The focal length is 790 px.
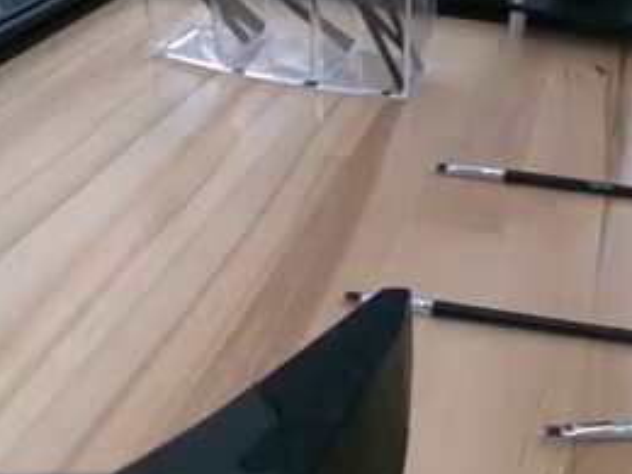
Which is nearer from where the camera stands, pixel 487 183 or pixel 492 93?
pixel 487 183

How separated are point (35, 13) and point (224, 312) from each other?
335 mm

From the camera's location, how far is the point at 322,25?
482mm

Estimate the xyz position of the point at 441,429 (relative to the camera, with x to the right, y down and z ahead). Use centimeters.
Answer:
(4.5, 6.8, 28.1)

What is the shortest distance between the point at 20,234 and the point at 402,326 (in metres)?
0.329

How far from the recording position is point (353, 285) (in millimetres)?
346

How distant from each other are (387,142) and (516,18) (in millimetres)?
190

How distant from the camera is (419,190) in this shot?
1.323ft

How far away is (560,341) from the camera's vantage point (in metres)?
0.310

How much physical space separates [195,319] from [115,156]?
5.69 inches

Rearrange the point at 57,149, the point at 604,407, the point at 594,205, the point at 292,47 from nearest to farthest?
the point at 604,407 < the point at 594,205 < the point at 57,149 < the point at 292,47

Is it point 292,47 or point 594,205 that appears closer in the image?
point 594,205

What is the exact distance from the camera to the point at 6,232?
39.4 centimetres

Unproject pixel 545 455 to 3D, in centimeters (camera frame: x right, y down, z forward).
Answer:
(7.9, 7.6, 26.7)

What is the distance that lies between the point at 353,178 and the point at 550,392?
0.554 ft

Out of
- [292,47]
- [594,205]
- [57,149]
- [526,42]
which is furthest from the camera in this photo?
[526,42]

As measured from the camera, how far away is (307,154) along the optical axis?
0.438 meters

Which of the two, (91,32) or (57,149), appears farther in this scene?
(91,32)

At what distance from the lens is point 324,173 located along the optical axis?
1.381 feet

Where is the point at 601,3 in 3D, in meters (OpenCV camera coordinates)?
(0.209, -0.172, 0.546)

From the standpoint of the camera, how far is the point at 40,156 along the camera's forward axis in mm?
448

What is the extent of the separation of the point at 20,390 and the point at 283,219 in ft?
0.441

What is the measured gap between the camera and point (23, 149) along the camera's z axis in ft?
1.497
